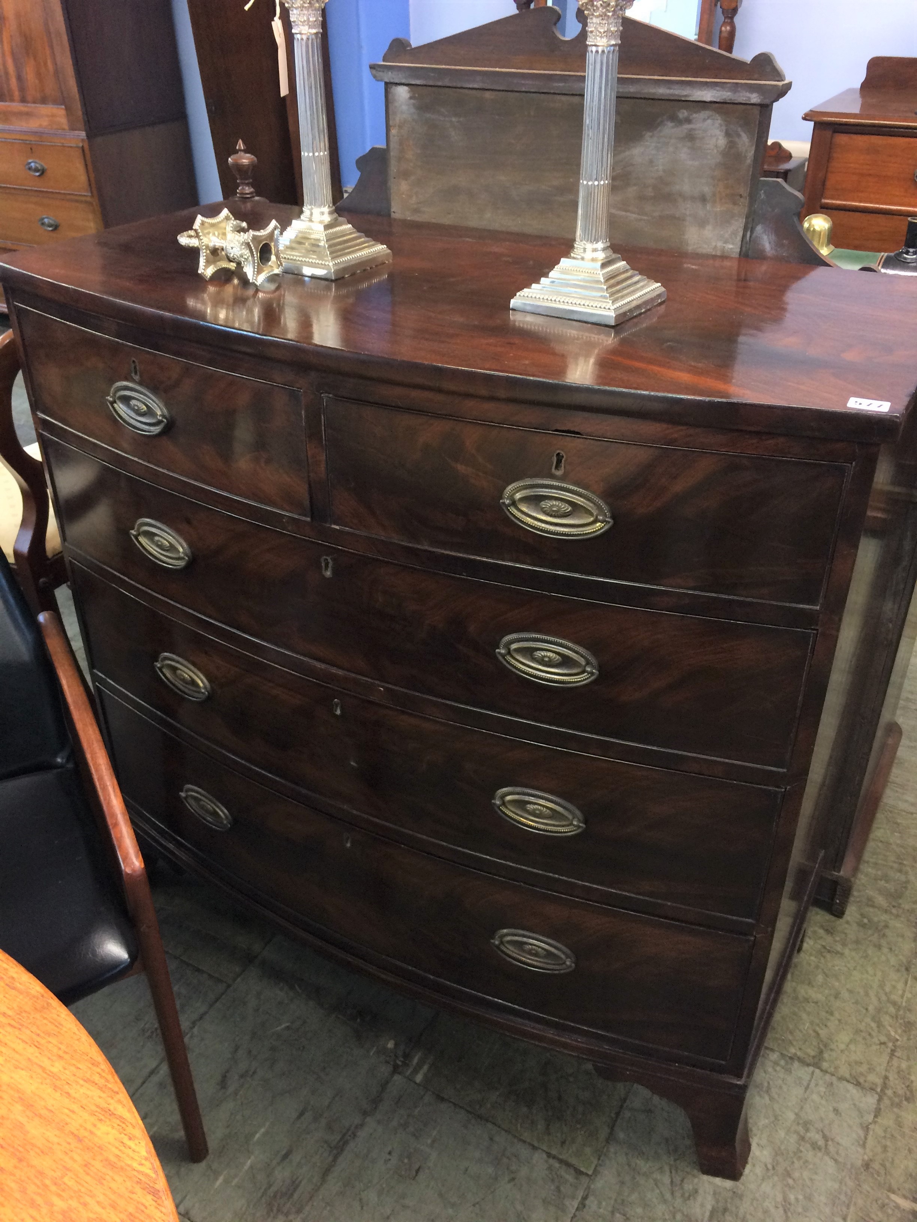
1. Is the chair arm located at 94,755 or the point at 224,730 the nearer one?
the chair arm located at 94,755
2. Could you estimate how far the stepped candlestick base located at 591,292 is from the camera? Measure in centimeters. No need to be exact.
165 cm
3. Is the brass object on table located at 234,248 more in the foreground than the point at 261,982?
yes
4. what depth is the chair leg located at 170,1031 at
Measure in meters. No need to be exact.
1.83 m
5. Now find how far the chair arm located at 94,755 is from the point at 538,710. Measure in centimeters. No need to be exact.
50 cm
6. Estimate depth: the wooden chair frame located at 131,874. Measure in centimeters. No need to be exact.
168 cm
